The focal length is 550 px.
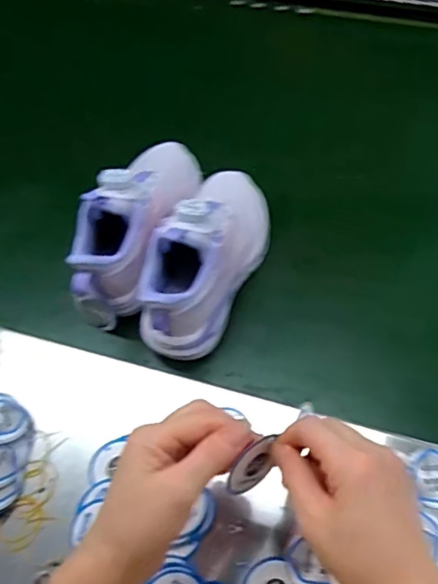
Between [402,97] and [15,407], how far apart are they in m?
0.55

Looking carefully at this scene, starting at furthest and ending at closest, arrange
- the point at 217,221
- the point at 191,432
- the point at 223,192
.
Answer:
the point at 223,192, the point at 217,221, the point at 191,432

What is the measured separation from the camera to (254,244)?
558 mm

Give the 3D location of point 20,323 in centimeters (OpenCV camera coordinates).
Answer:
(-20.4, 3.4, 58.5)

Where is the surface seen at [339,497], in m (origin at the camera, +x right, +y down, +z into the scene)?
(0.064, 0.110, 0.279)

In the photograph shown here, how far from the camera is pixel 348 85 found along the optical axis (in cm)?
67.0

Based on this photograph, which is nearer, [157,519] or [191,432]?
[157,519]

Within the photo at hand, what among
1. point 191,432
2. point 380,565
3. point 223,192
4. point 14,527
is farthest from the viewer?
point 223,192

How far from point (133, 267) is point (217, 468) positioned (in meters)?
0.25

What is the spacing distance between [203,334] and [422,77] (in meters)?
0.42

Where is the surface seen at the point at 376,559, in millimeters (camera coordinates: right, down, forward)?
(80, 136, 262)

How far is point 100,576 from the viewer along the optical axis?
11.74 inches

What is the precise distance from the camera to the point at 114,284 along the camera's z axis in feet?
1.68

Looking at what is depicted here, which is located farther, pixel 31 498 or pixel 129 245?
pixel 129 245

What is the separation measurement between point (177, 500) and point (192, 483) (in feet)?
0.04

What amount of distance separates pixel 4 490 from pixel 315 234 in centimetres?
37.7

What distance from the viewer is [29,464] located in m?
0.46

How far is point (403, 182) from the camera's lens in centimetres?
59.5

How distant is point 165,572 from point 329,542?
6.77 inches

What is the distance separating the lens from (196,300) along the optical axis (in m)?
0.48

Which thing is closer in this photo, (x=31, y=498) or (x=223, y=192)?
(x=31, y=498)

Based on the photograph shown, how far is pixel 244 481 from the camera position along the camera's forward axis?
35.1 cm

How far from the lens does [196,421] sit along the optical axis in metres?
0.34
